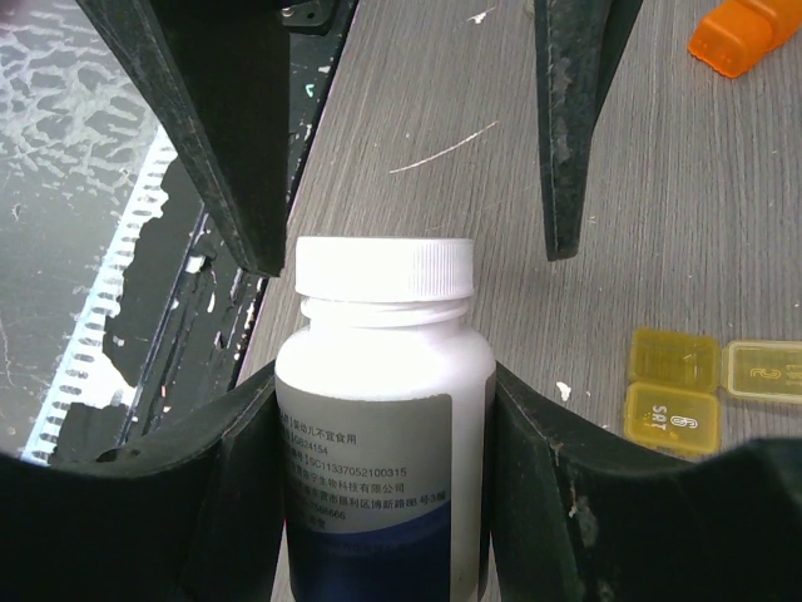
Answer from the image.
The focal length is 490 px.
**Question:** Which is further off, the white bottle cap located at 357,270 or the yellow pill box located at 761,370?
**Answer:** yellow pill box

